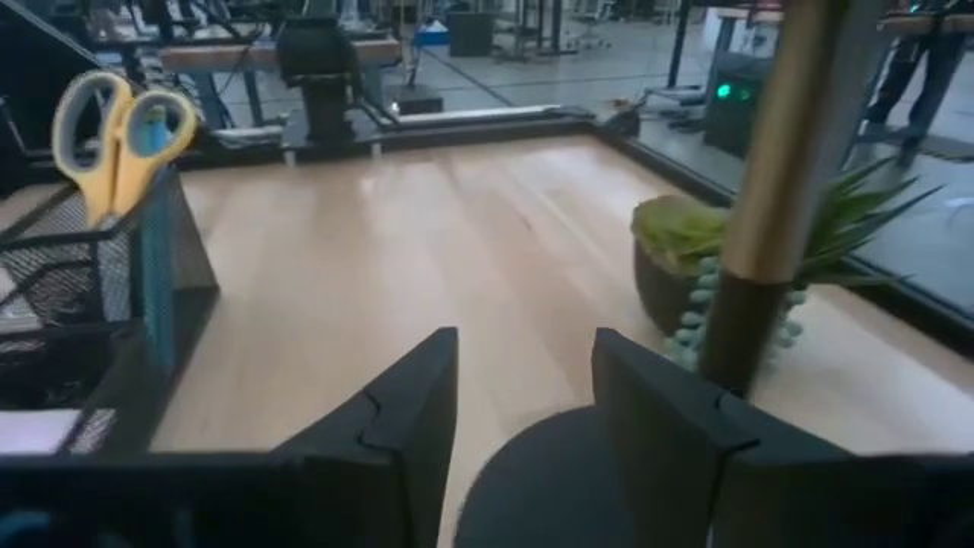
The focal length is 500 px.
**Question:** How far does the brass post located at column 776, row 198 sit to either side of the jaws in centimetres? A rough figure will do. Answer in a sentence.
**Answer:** Taken left-right from the claw, the brass post located at column 776, row 198 is located 5 cm to the right.

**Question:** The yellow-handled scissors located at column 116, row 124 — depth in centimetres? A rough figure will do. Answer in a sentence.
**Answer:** Looking through the camera, the yellow-handled scissors located at column 116, row 124 are about 30 cm away.

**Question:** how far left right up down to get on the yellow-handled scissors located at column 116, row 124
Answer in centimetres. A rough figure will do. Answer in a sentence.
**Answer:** To line the gripper up with the yellow-handled scissors located at column 116, row 124, it should move 24 cm to the left and 4 cm up.

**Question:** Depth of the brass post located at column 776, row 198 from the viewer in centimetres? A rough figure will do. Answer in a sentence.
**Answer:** The distance between the camera and the brass post located at column 776, row 198 comes out to 10 cm.

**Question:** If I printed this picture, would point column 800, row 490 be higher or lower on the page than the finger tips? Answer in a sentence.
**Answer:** In the picture, point column 800, row 490 appears lower than the finger tips.

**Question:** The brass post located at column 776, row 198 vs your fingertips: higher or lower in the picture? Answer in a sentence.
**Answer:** The brass post located at column 776, row 198 is higher in the picture.

